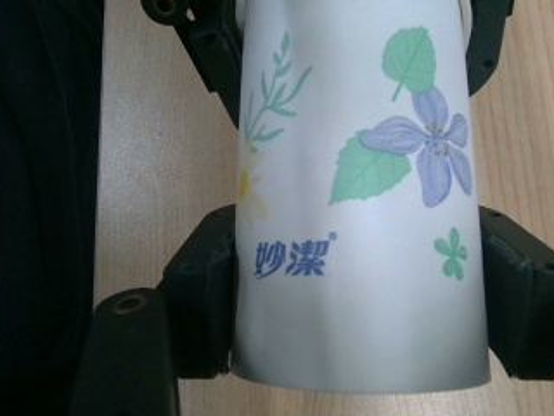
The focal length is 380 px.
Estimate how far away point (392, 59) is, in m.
0.06
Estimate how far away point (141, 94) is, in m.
0.15
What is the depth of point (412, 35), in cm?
6.4
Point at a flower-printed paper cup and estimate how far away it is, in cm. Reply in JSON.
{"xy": [360, 299], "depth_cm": 6.0}
